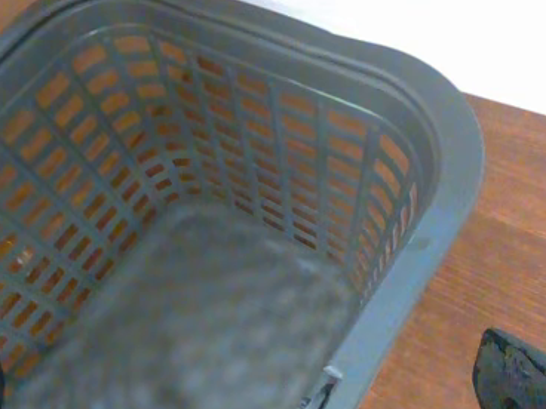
depth check: the spot at pixel (54, 400) vs the spot at pixel (223, 91), which is farther
Use a full sentence.
Of the two, the spot at pixel (54, 400) and the spot at pixel (223, 91), the farther is the spot at pixel (54, 400).
Point to a grey slotted basket, then give the depth in millimetres.
(428, 91), 236 millimeters
